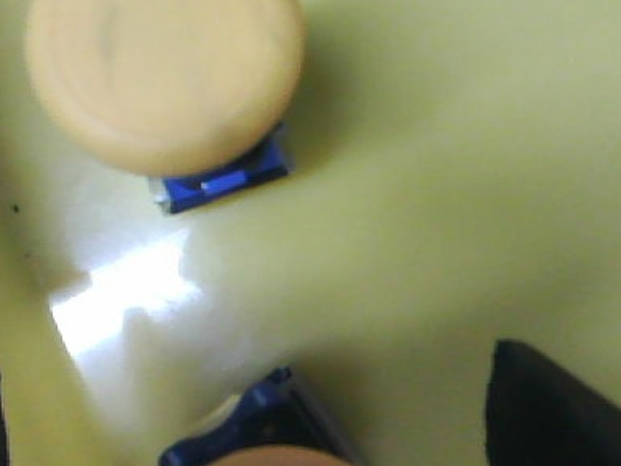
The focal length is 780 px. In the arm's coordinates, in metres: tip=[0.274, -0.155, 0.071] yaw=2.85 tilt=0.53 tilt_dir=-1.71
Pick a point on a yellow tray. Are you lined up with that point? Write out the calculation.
Yellow tray: at (522, 118)
Going straight down, the gripper lands at: (267, 392)
Error right in the picture ≈ 0.059 m
Error up in the picture ≈ 0.057 m
Picture right, in the arm's axes = (cos(yaw), sin(yaw)) = (cos(2.85), sin(2.85)) = (-0.958, 0.287)
Picture up, in the arm's axes = (-sin(yaw), cos(yaw)) = (-0.287, -0.958)
Move = error right × picture right + error up × picture up = 0.059 × (-0.958, 0.287) + 0.057 × (-0.287, -0.958) = (-0.073, -0.038) m
Goal = tip + move = (0.274, -0.155) + (-0.073, -0.038) = (0.201, -0.193) m
Distance to move = √((-0.073)² + (-0.038)²) = 0.082 m
Lined up (within 0.02 m)? 0.082 ≥ 0.02, so no
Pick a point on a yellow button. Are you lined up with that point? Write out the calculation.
Yellow button: at (165, 43)
Going straight down, the gripper lands at: (267, 392)
Error right in the picture ≈ -0.007 m
Error up in the picture ≈ 0.049 m
Picture right, in the arm's axes = (cos(yaw), sin(yaw)) = (cos(2.85), sin(2.85)) = (-0.958, 0.287)
Picture up, in the arm's axes = (-sin(yaw), cos(yaw)) = (-0.287, -0.958)
Move = error right × picture right + error up × picture up = -0.007 × (-0.958, 0.287) + 0.049 × (-0.287, -0.958) = (-0.007, -0.049) m
Goal = tip + move = (0.274, -0.155) + (-0.007, -0.049) = (0.267, -0.204) m
Distance to move = √((-0.007)² + (-0.049)²) = 0.049 m
Lined up (within 0.02 m)? 0.049 ≥ 0.02, so no
